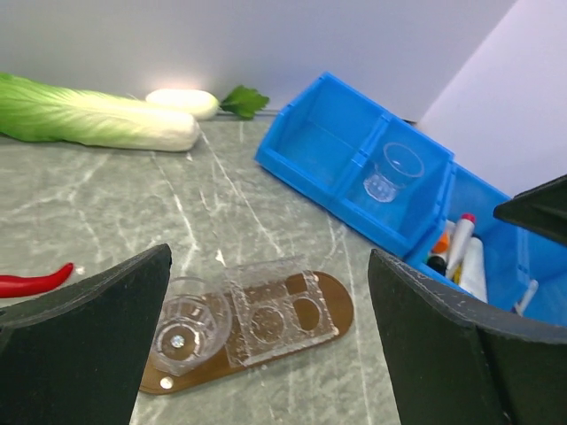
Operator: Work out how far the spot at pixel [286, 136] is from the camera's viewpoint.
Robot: The camera is 0.677 meters from the spot at pixel [286, 136].
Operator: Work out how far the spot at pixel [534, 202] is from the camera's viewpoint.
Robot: The camera is 0.328 meters from the spot at pixel [534, 202].
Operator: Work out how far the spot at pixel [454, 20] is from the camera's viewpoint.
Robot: The camera is 0.701 meters from the spot at pixel [454, 20].
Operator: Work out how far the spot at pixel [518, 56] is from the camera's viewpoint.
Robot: The camera is 0.709 meters from the spot at pixel [518, 56].
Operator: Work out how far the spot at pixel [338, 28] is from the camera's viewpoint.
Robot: The camera is 0.635 meters from the spot at pixel [338, 28].
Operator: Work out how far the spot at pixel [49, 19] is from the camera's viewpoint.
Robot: The camera is 0.467 meters from the spot at pixel [49, 19].
